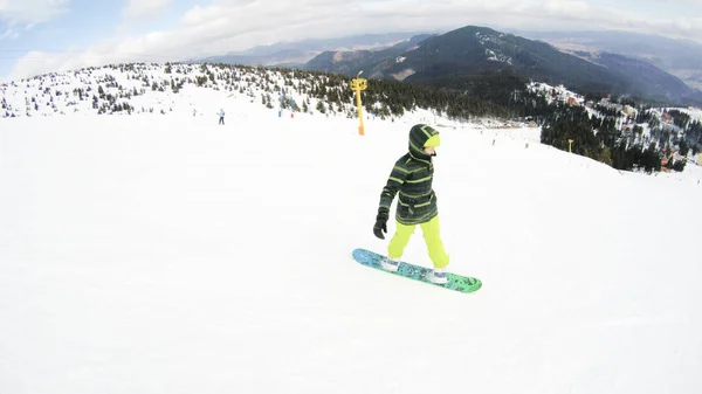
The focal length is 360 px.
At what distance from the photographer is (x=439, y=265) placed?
15.3 feet

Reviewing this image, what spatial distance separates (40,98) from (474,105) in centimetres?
7342

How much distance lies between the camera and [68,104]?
60.4ft

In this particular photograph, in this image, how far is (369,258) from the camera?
5082 millimetres

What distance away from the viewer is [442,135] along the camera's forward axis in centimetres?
1761

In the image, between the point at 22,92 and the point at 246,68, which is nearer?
the point at 22,92

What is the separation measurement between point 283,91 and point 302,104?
10.0 feet

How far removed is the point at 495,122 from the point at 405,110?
39.3 m

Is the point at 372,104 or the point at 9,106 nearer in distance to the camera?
the point at 9,106

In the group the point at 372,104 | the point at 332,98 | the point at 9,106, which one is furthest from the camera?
the point at 372,104

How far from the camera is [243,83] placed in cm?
2856

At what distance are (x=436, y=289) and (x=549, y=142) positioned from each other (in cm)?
7957

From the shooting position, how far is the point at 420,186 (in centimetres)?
444

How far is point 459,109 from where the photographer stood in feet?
213

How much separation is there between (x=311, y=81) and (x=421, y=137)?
111 feet

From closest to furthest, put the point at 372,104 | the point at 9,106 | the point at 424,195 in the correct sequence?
the point at 424,195 < the point at 9,106 < the point at 372,104

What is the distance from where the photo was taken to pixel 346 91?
3531 cm

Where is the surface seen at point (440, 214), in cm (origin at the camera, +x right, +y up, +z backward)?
(193, -38, -765)

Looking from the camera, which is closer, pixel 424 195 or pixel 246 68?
pixel 424 195

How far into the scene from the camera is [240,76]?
31.0 meters

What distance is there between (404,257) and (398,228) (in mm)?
956

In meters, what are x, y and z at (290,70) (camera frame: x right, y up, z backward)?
(-6.50, 13.63, -38.31)

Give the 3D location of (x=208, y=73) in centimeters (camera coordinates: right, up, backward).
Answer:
(-1227, 1071, -3067)
